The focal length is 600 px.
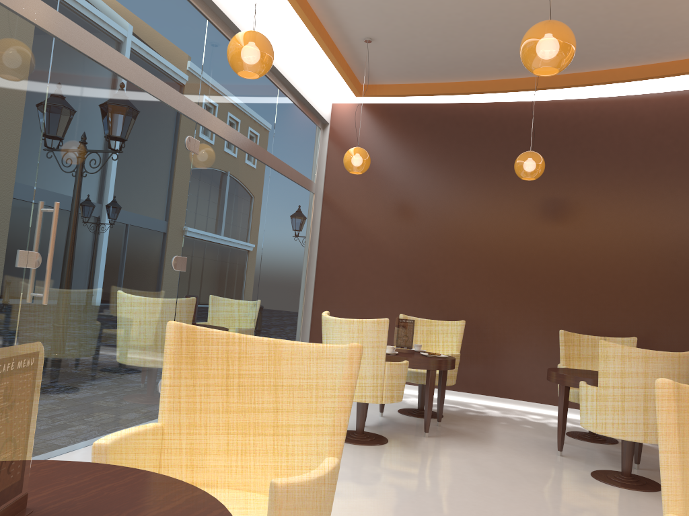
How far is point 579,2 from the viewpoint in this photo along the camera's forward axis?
17.7ft

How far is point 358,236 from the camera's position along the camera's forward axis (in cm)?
800

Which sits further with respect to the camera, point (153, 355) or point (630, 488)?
point (153, 355)

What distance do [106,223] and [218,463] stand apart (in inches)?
96.4

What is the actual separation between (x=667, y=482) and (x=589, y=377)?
140 inches

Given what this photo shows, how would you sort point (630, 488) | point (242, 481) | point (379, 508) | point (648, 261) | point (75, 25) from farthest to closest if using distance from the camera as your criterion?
point (648, 261) > point (630, 488) > point (75, 25) > point (379, 508) > point (242, 481)

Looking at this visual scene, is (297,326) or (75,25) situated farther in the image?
(297,326)

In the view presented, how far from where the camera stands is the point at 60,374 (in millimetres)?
3691

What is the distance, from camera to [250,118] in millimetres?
6019

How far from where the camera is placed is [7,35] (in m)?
3.13

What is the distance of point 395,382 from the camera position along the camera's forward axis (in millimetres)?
4713

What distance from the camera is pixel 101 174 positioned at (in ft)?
12.9

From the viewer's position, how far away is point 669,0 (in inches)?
206

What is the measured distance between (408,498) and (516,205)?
4.74 metres

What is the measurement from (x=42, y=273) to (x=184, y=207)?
159 cm

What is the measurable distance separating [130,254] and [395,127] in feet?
15.3

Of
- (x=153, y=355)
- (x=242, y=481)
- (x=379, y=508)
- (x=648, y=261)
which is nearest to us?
(x=242, y=481)

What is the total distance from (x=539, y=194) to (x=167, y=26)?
4.76m

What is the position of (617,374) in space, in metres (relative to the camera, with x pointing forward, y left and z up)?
(4.13, -1.89, -0.81)

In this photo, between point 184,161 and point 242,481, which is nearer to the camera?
point 242,481

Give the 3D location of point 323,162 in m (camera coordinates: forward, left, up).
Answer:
(8.20, 0.28, 1.31)

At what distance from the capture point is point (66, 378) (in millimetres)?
3748

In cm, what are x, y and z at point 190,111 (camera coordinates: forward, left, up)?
(490, 127, 121)
